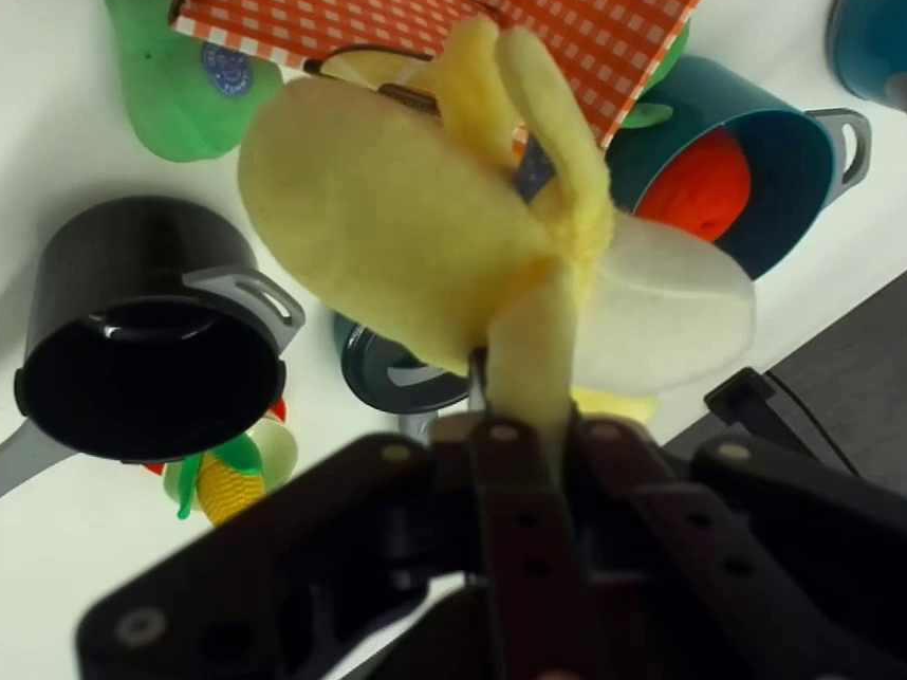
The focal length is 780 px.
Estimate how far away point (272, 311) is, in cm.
34.6
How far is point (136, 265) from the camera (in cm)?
33.2
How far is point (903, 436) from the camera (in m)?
1.04
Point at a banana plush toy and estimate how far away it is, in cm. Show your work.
Position in the image: (600, 302)
Edges: (381, 334), (595, 145)
Apparent size = √((595 − 381)² + (334 − 145)²) = 286 px
Real size ≈ 5.9 cm
Depth = focal length × real size ÷ apparent size = 780 × 5.9 ÷ 286 = 16.1 cm
